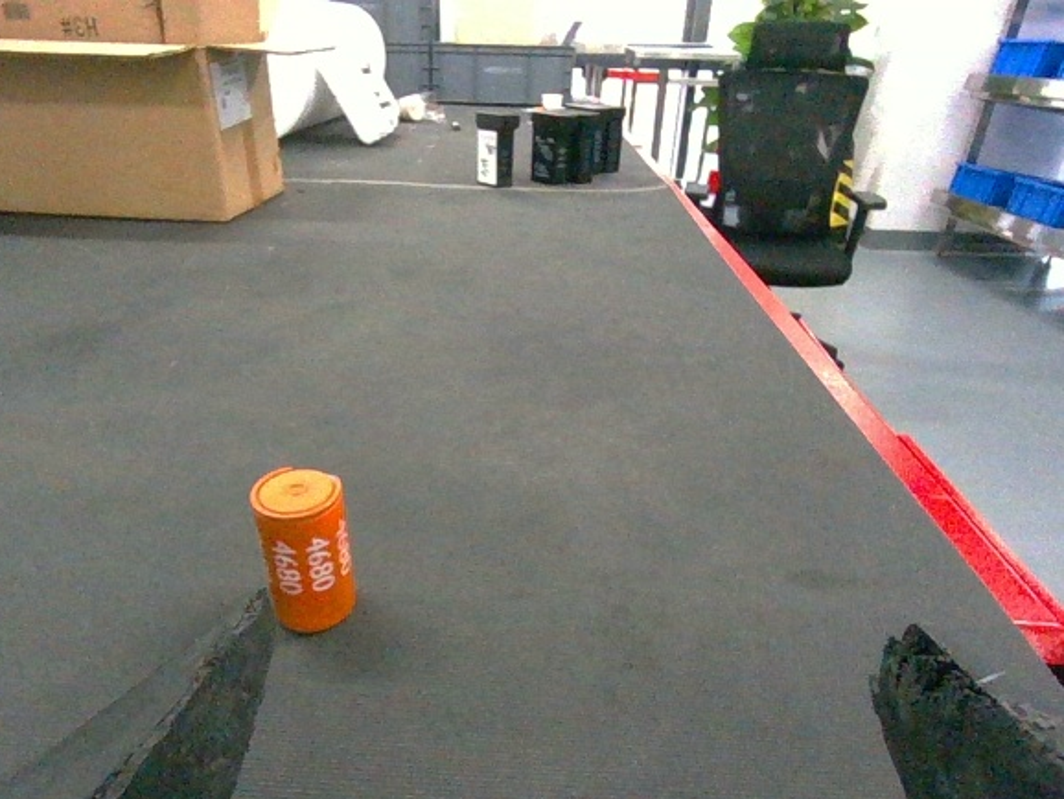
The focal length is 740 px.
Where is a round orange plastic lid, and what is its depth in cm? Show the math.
Position in the image: (288, 492)
Opposite edges: (256, 494), (337, 494)
Apparent size = 337 - 256 = 81 px
Real size ≈ 4.1 cm
Distance = focal length × real size / apparent size = 740 × 4.1 / 81 = 37.5 cm
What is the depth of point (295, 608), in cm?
39.0
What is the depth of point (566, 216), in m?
1.262
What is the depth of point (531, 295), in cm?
90.7
